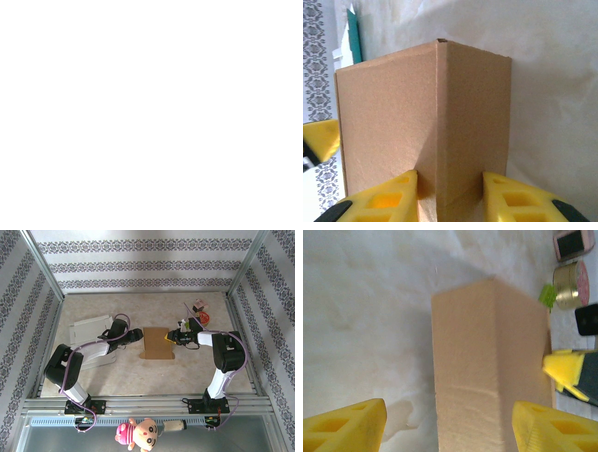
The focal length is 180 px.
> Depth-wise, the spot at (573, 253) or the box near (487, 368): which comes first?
The box near (487, 368) is closer to the camera.
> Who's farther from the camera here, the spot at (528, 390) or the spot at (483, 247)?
It would be the spot at (483, 247).
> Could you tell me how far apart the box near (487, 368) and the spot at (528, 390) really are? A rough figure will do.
Best guess: 66 millimetres.
